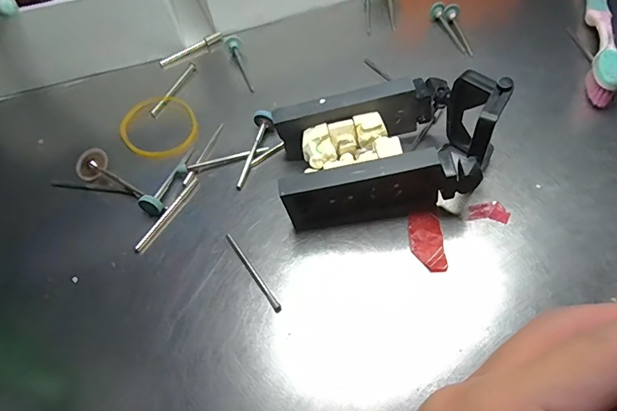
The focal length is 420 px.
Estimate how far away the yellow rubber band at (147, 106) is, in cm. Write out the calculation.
Endpoints: (118, 127), (198, 127)
True size ≈ 4.2 cm
Size in pixels = 198 - 118 = 80 px
Distance = focal length · true size / size in pixels = 420 · 4.2 / 80 = 22.1 cm
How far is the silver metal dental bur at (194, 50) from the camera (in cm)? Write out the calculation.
Endpoints: (161, 67), (223, 35)
True size ≈ 4.3 cm
Size in pixels = √((223 - 161)² + (67 - 35)²) = 70 px
Distance = focal length · true size / size in pixels = 420 · 4.3 / 70 = 25.8 cm
